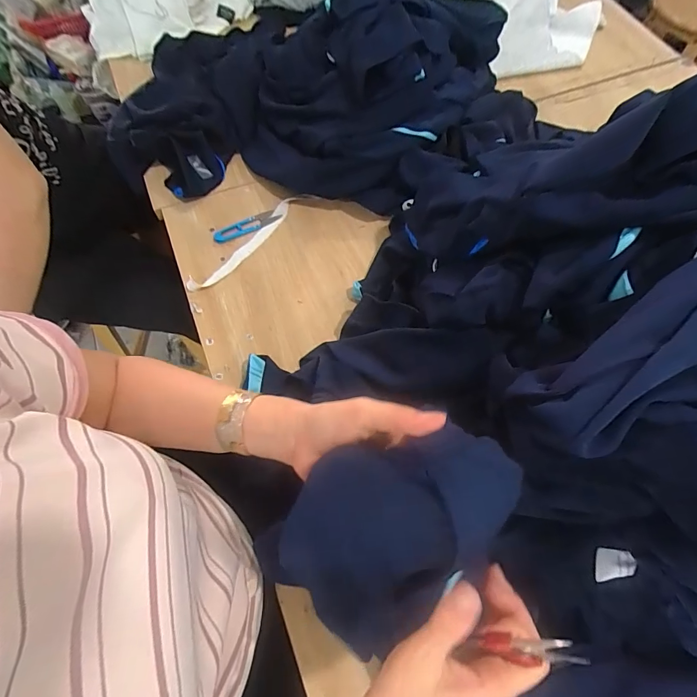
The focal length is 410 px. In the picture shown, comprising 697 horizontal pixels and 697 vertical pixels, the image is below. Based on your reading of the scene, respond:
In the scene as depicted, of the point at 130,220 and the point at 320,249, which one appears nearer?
the point at 320,249

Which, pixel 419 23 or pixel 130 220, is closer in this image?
pixel 419 23

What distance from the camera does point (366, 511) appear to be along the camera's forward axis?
279 mm

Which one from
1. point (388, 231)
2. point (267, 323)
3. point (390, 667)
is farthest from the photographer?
point (388, 231)

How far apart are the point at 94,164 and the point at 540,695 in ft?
3.244

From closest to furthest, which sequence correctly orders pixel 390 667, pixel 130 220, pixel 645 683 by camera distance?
pixel 390 667, pixel 645 683, pixel 130 220

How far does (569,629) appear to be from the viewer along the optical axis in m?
0.374

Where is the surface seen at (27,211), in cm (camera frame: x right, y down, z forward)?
(-29.0, -12.4, 36.7)

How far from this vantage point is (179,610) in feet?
0.801

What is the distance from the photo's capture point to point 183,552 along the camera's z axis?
0.268m

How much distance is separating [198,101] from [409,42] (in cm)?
37.5

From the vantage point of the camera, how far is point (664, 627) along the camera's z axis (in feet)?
1.123

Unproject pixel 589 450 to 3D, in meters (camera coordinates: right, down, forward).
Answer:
(0.175, 0.074, 0.295)

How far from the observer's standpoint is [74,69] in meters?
1.101

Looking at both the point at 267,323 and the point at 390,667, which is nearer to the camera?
the point at 390,667

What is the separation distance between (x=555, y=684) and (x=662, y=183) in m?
0.438

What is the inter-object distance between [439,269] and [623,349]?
0.265 m

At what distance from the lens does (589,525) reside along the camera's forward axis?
1.224 feet

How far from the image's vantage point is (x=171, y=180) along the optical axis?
735 mm

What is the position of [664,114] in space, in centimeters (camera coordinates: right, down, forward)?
(23.7, -17.6, 30.5)

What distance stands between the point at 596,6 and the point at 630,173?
2.886 feet

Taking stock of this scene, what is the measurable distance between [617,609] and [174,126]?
895 millimetres

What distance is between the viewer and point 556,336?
0.400m
